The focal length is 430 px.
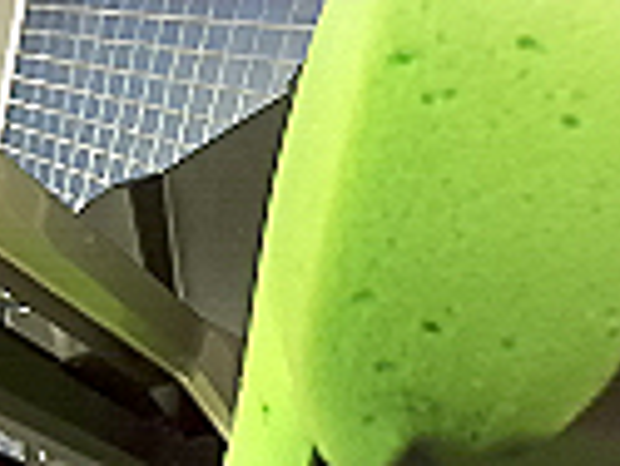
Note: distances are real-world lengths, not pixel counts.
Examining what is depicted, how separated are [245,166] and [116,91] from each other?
1.710 feet

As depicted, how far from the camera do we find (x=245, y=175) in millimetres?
409

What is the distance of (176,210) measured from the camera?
0.449m

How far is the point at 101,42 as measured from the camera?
2.617 feet

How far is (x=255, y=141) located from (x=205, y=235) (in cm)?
10.3

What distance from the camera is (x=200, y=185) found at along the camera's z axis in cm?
43.8

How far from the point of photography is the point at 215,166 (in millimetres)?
433

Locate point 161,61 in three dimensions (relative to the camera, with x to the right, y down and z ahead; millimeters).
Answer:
(-262, -301, 749)

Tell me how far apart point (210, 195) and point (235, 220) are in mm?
46

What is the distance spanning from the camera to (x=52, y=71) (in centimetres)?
85.0

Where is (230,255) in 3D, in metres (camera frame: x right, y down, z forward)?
(-0.073, 0.020, 0.393)

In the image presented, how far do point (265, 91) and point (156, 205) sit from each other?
0.988 feet

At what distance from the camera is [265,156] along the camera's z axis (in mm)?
401

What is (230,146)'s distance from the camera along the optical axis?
1.407 feet

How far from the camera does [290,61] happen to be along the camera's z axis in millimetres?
644

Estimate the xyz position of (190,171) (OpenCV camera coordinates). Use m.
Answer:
(-0.125, -0.065, 0.450)
